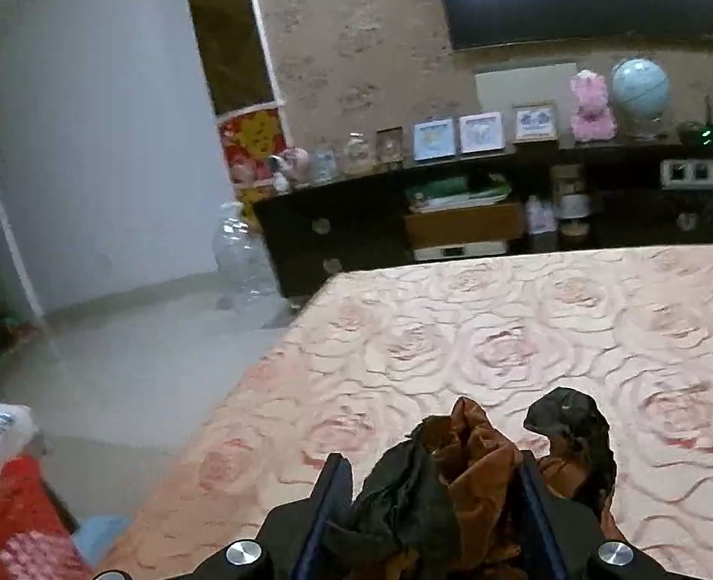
**distance from camera to the spot at 90,323? [cm] No need to be exact.**
264 centimetres.

**Quick sanity check: the spot at 230,502 more than 20 centimetres out from the camera?**
Yep.

**how far the spot at 141,477 from the spot at 197,228
[cm] No need to be exact.**
147 centimetres.

**what's the gap in depth from the spot at 624,148 to the spot at 197,228
[cm] No need to be exact.**
120 centimetres.

**Estimate depth: the spot at 152,428. [cm] No need to be exact.**
126 centimetres.

**As seen in the photo, which lies farther from the camera: the spot at 141,477 or the spot at 293,328?**
The spot at 141,477.

**How far would I have to move to get from the spot at 230,502 to the spot at 624,148 in a straight line? [cm] No need to be exact.**
124 centimetres.

**From the spot at 293,328, how far is the spot at 90,323? [cm] No need to be exact.**
264 centimetres.

